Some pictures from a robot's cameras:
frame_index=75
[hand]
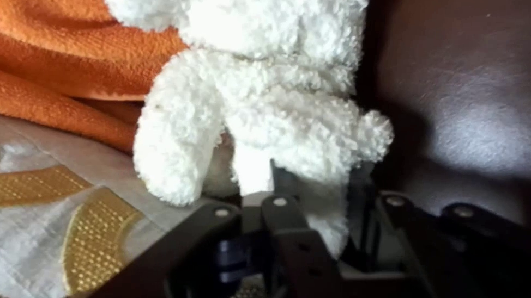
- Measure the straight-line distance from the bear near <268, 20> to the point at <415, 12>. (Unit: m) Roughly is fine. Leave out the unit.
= 0.09
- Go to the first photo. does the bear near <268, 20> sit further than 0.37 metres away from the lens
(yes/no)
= No
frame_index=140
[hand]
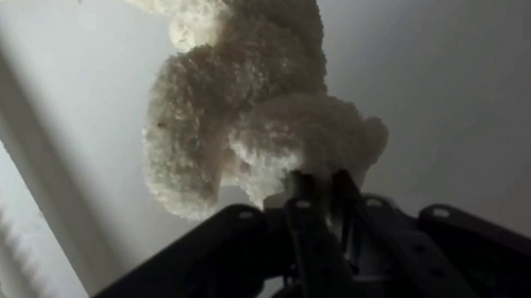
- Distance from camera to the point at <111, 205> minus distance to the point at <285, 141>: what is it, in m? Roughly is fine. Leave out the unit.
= 0.43
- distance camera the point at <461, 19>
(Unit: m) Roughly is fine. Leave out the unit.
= 0.53
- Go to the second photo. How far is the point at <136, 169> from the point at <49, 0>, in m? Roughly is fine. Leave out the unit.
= 0.29
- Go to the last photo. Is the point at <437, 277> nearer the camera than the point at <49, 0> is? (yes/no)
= Yes
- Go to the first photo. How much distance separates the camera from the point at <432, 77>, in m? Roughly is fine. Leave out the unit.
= 0.21
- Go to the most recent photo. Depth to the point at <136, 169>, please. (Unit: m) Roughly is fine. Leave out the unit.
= 0.58
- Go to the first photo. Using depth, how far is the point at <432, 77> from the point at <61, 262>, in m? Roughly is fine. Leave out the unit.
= 0.19
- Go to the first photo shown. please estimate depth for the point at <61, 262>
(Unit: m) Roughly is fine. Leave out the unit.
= 0.13
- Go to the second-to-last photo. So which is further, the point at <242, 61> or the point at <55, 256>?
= point at <242, 61>
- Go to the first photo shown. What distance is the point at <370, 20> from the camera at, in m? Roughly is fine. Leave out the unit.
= 0.22
